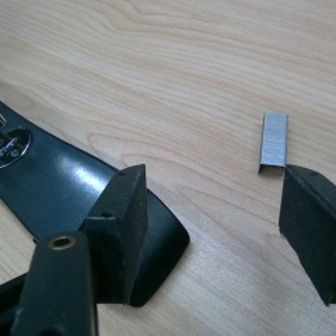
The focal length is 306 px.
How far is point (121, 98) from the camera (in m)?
0.199
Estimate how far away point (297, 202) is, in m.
0.090
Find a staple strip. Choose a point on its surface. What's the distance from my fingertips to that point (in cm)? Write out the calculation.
Where the fingertips would meet: at (212, 185), depth ≈ 11.2 cm
Staple strip: at (275, 140), depth ≈ 15.7 cm
Ahead = object depth - fingertip depth = 15.7 - 11.2 = 4.5 cm
Right of the fingertips ≈ 3.6 cm
Down from the fingertips ≈ -2.1 cm
Distance = sqrt(ahead^2 + right^2 + down^2) = sqrt(4.5^2 + 3.6^2 + (-2.1)^2) = 6.1 cm
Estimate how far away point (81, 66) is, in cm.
22.1
